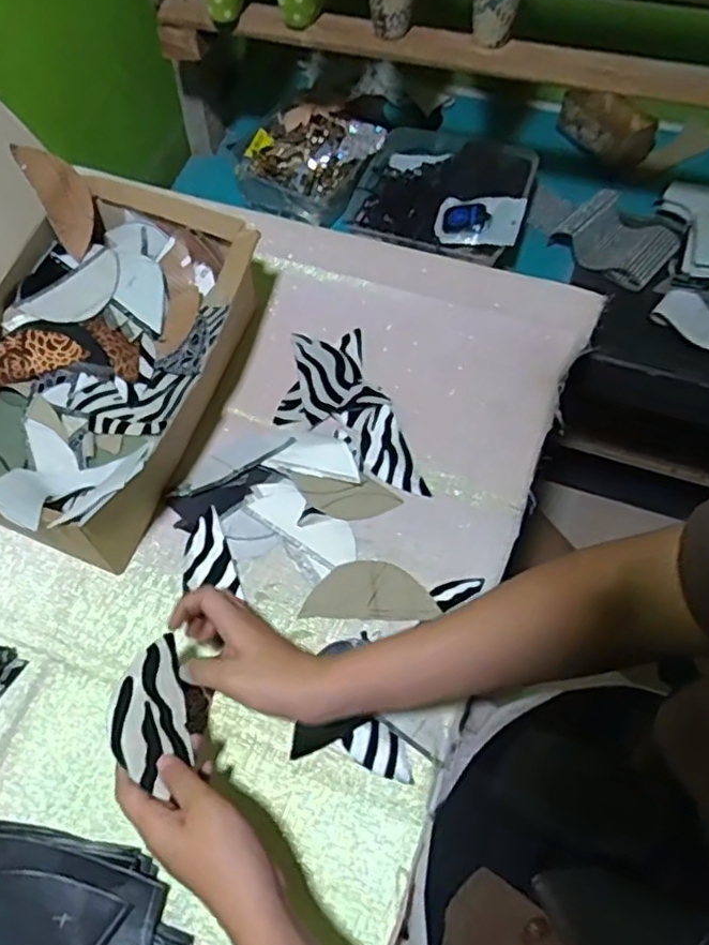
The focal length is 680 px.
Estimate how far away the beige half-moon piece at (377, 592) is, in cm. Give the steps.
Edges: (300, 608), (438, 612)
Real span ≈ 11.7 cm
Apparent span = √((438 - 300)² + (612 - 608)²) = 138 px
Distance from the camera = focal length · real span / apparent span = 680 · 11.7 / 138 = 57.7 cm
